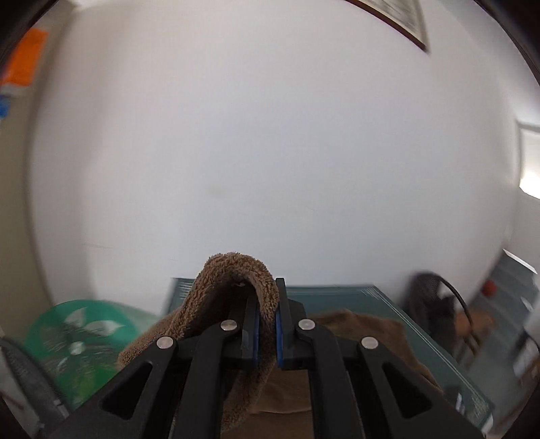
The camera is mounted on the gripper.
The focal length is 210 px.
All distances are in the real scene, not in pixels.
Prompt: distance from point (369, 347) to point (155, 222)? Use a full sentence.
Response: Measured in 3D, the distance from point (369, 347) to point (155, 222) is 631 mm.

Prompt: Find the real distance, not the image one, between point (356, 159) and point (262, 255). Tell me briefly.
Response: Straight-line distance, point (356, 159) to point (262, 255): 439 mm.

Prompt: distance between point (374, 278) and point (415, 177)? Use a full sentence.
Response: A straight line from point (374, 278) to point (415, 177) would be 460 mm long.

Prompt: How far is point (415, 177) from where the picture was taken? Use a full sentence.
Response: From where the picture was taken, point (415, 177) is about 674 mm away.

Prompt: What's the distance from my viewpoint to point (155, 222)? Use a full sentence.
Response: From where the picture was taken, point (155, 222) is about 566 mm away.

